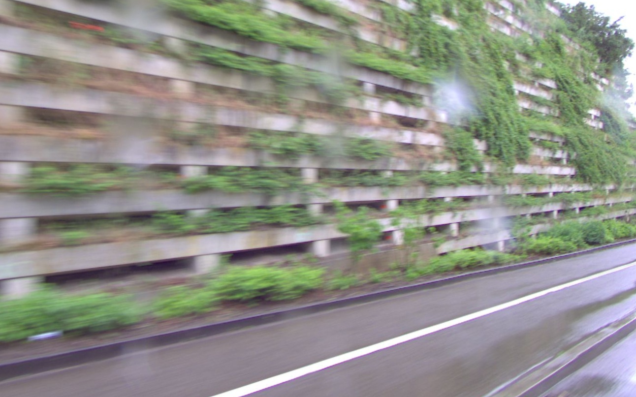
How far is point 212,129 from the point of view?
23.4ft

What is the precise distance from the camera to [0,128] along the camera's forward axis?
474cm

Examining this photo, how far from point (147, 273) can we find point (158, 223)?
0.63 meters

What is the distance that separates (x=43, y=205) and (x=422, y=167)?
8220 mm

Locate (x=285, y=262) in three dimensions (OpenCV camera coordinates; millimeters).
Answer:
(-514, 947, 7433)

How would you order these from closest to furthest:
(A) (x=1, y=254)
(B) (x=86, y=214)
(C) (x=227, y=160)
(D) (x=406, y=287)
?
(A) (x=1, y=254)
(B) (x=86, y=214)
(C) (x=227, y=160)
(D) (x=406, y=287)

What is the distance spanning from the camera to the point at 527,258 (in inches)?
480

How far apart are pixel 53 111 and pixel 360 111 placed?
5903 mm

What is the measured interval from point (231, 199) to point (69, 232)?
2.46m

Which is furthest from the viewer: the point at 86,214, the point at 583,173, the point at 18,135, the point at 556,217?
the point at 583,173

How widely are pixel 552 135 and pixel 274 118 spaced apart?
45.2ft

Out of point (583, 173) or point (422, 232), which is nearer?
point (422, 232)

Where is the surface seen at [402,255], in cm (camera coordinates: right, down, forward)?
(160, 106, 975)

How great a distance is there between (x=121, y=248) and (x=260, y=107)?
3200mm

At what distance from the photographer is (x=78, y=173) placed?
5266mm

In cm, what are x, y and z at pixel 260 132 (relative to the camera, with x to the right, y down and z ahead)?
(-95, -103, 791)

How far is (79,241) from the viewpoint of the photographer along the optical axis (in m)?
5.19

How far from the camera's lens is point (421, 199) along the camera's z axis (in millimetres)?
10694

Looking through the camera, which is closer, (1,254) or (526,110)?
(1,254)

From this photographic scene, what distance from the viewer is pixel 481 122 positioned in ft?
45.1

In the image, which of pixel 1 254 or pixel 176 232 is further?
pixel 176 232

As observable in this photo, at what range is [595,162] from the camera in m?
20.1

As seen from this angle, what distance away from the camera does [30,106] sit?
17.1ft
